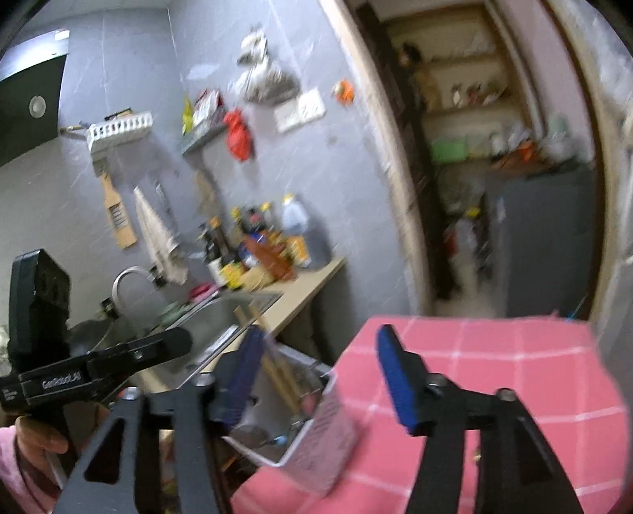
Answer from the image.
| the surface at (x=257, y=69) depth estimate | 604mm |
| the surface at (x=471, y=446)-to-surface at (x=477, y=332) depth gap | 151mm |
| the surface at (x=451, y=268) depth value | 1507mm |
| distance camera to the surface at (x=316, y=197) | 810mm |
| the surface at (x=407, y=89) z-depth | 1214mm |
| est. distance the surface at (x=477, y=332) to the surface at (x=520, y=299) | 867mm |
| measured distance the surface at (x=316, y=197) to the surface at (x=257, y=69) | 469mm |
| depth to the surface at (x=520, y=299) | 880mm |
